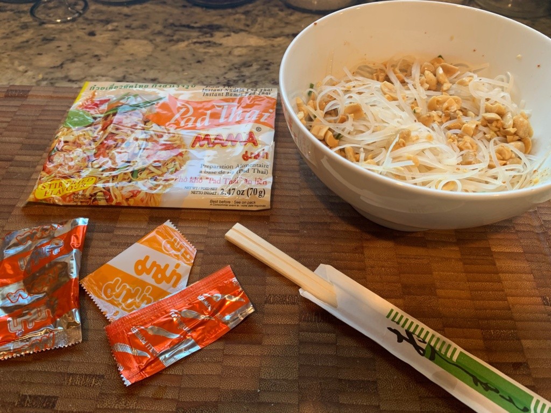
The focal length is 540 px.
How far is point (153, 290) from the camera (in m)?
0.336
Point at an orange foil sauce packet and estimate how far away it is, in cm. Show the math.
Position in the image: (177, 325)
Edge pixels: (115, 360), (242, 289)
Size in pixels = sqrt((242 - 115)^2 + (360 - 289)^2) = 145 px
Actual size: about 8.5 cm
Depth = focal length * actual size / size in pixels = 540 * 8.5 / 145 = 31.7 cm
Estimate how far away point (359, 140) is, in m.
0.358
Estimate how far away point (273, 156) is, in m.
0.408
